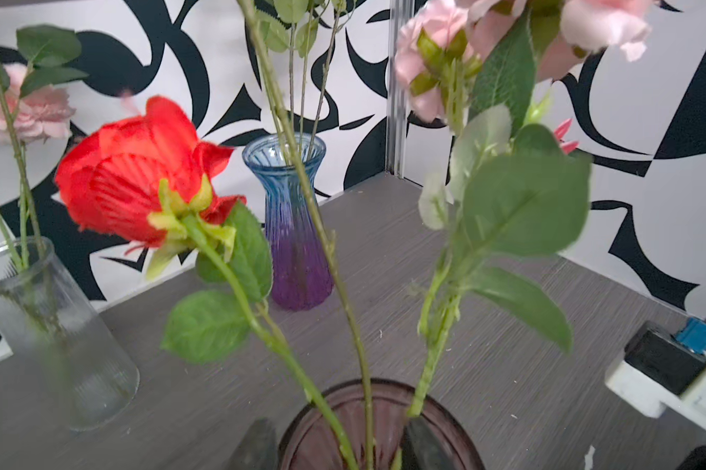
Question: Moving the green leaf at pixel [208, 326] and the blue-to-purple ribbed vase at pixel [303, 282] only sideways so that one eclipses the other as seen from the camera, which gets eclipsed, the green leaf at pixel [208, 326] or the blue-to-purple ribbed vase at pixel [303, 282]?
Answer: the blue-to-purple ribbed vase

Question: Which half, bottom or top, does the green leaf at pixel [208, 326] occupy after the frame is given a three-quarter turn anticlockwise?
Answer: top

